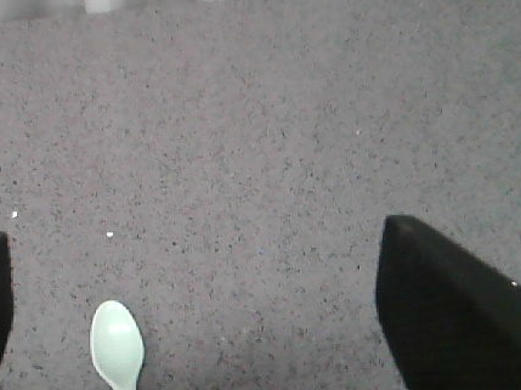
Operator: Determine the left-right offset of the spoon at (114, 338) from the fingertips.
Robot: Left: 47 millimetres.
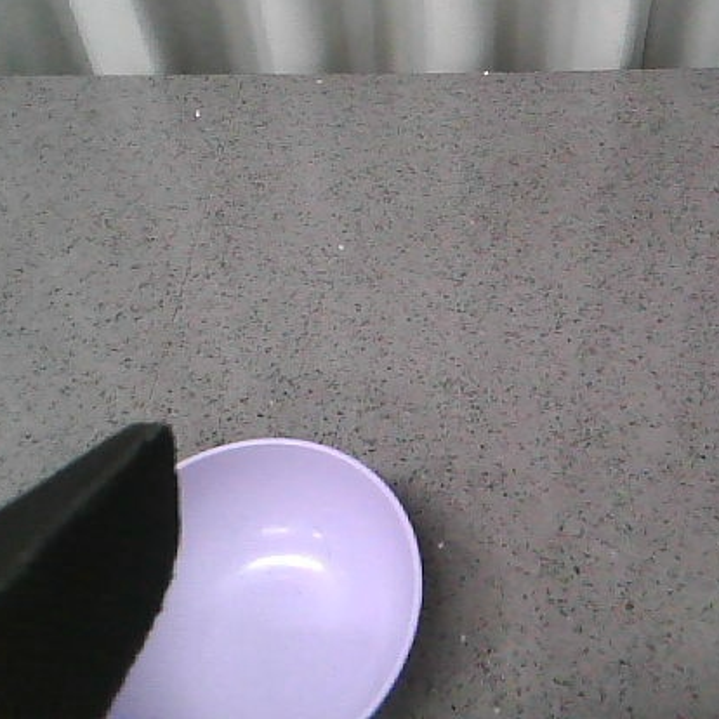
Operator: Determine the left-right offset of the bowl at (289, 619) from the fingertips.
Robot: Left: 79 millimetres.
